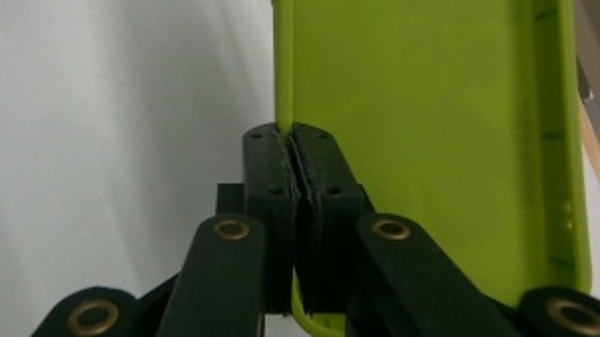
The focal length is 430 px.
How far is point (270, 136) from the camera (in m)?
0.093
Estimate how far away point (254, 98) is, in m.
0.196
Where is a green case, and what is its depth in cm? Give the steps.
Location: (425, 2)
Endpoints: (278, 107), (575, 87)
Size in the image = √((575 − 278)² + (107 − 87)²) = 298 px
True size ≈ 6.5 cm
Depth = focal length × true size ÷ size in the image = 430 × 6.5 ÷ 298 = 9.4 cm
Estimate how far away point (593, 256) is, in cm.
32.7
